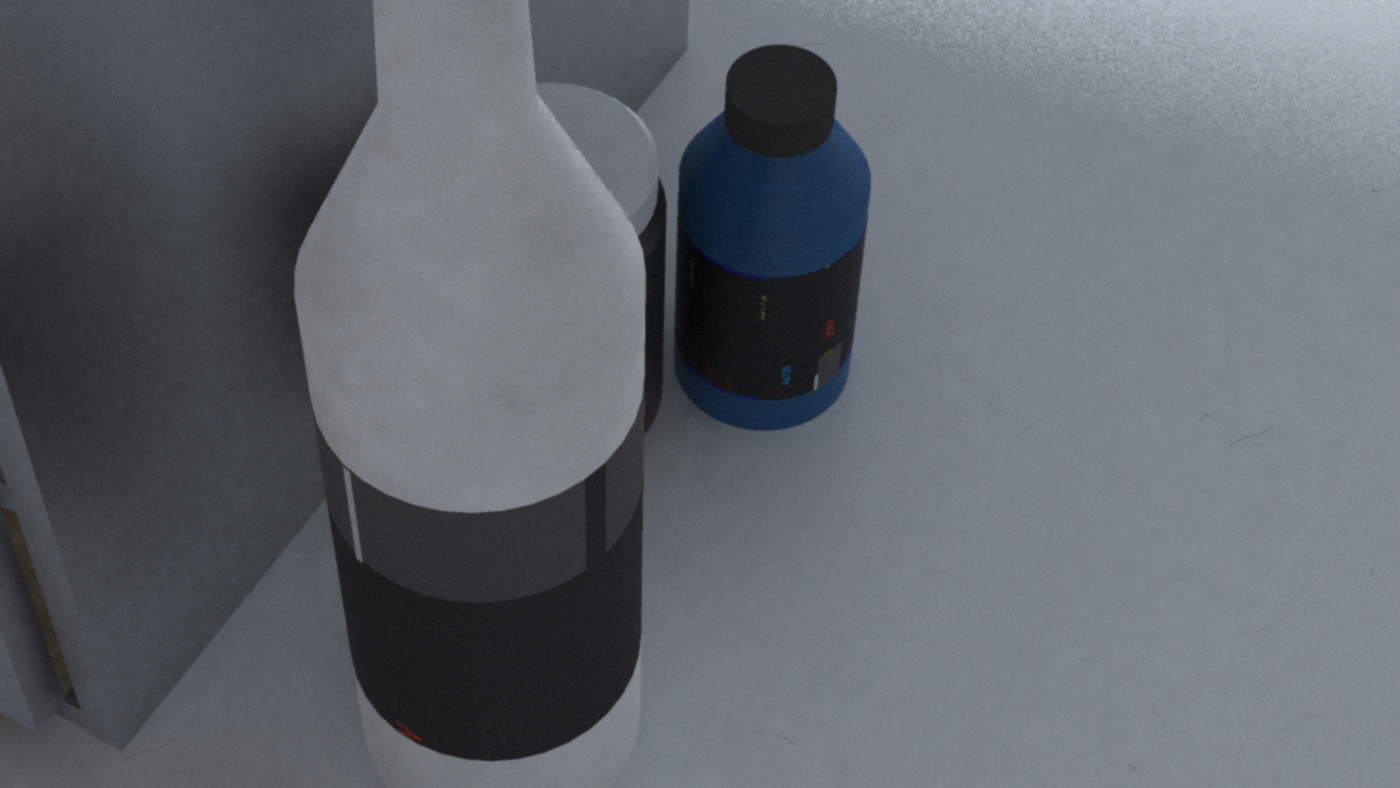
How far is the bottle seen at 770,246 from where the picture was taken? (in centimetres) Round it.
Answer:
69cm
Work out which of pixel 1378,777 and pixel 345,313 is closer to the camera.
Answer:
Pixel 345,313
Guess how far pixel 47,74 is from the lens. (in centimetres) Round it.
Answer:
52cm
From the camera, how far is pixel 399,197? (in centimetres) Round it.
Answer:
51cm
